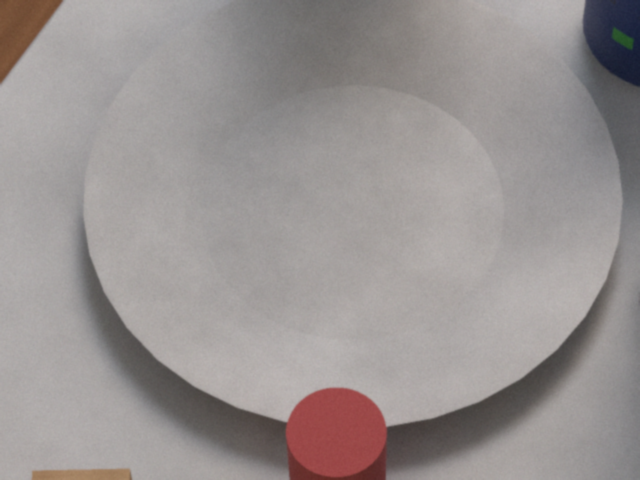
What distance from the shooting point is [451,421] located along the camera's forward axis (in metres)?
0.807

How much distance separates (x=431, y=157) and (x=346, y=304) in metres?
0.074

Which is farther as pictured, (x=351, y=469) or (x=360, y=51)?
(x=360, y=51)

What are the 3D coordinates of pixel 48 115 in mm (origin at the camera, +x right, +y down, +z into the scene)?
(-109, -50, 883)

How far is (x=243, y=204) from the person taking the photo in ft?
2.802

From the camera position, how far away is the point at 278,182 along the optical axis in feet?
2.818

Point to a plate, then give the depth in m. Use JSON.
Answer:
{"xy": [352, 203], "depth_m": 0.853}

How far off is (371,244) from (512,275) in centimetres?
5.6

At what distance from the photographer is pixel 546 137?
2.814 feet

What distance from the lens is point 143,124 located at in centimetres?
86.2

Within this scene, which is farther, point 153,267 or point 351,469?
point 153,267

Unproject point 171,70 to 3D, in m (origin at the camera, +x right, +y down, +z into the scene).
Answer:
(-0.059, -0.067, 0.874)

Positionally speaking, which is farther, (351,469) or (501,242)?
(501,242)

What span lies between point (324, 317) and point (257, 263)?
3.5 cm

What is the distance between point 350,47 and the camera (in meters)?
0.886

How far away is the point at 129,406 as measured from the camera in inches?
32.00

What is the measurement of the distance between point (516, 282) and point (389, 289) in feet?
0.157

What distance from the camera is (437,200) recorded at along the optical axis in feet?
2.799
